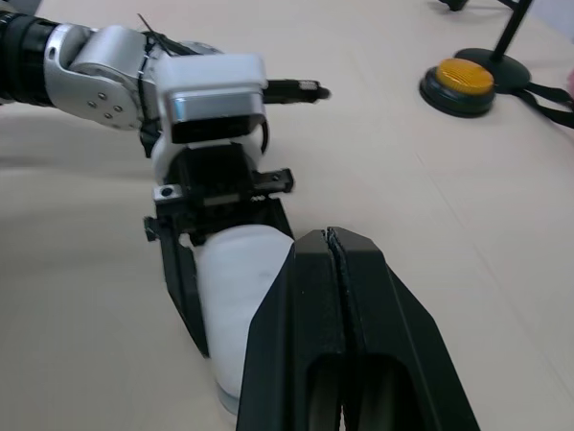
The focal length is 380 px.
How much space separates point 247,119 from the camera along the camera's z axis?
0.529ft

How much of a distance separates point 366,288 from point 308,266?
1.2 cm

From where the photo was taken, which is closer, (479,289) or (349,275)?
(349,275)

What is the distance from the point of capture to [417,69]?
445 millimetres

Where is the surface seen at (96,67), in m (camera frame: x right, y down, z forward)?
(-0.116, -0.090, 0.225)

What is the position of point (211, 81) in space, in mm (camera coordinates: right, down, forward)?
(-30, -53, 148)

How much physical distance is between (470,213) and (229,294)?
0.813ft

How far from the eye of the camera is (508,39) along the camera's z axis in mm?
417

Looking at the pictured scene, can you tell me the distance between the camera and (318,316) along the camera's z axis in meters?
0.06

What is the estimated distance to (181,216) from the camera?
0.20 metres

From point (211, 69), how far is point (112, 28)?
5.34 inches

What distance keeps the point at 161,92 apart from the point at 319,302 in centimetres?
12.0

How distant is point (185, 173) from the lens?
19.3 cm

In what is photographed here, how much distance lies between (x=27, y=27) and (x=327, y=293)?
0.894ft

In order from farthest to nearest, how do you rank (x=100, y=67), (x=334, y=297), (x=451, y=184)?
1. (x=451, y=184)
2. (x=100, y=67)
3. (x=334, y=297)

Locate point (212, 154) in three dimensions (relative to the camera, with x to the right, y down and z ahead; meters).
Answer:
(-0.039, -0.033, 0.198)

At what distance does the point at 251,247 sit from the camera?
156 mm

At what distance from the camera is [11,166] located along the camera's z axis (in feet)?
1.01

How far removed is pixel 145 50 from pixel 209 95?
0.407 ft

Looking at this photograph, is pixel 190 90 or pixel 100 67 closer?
pixel 190 90

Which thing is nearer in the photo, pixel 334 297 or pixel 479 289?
pixel 334 297

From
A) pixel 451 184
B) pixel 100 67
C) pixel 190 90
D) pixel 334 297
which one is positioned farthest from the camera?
pixel 451 184

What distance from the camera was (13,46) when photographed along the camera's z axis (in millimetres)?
230
